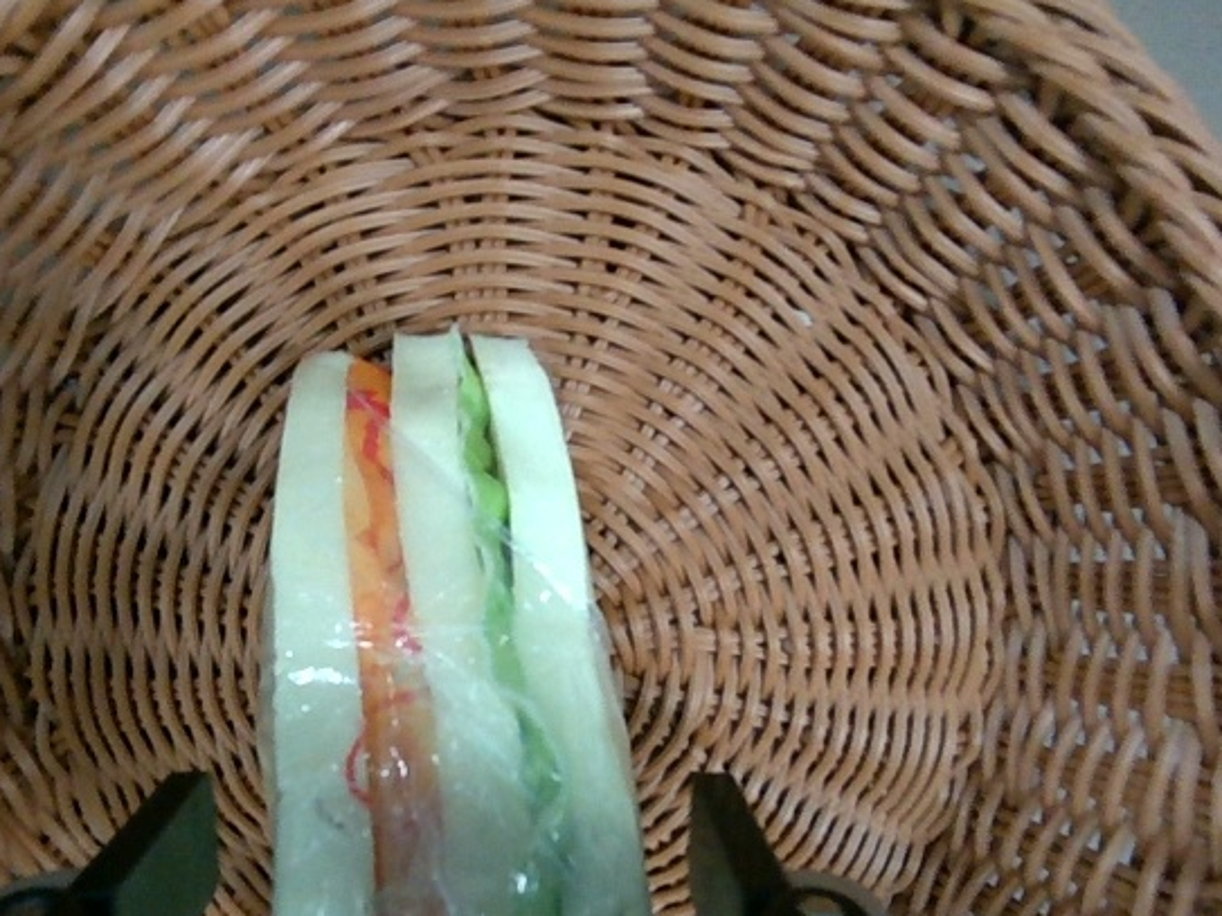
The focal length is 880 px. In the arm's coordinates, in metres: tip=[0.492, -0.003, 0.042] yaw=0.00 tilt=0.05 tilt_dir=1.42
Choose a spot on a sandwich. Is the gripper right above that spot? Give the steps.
Sandwich: pixel (451, 705)
Spot straight below the gripper: (458, 793)
Gap right in the image ≈ 0.001 m
Gap up in the image ≈ 0.029 m
Image right, in the arm's axes = (cos(yaw), sin(yaw)) = (cos(0.00), sin(0.00)) = (1.000, 0.000)
Image up, in the arm's axes = (-sin(yaw), cos(yaw)) = (0.000, 1.000)
Move = gap right × image right + gap up × image up = 0.001 × (1.000, 0.000) + 0.029 × (0.000, 1.000) = (0.001, 0.029) m
Goal = tip + move = (0.492, -0.003) + (0.001, 0.029) = (0.493, 0.026) m
Distance to move = √(0.001² + 0.029²) = 0.029 m
Lined up (within 0.02 m)? 0.029 ≥ 0.02, so no
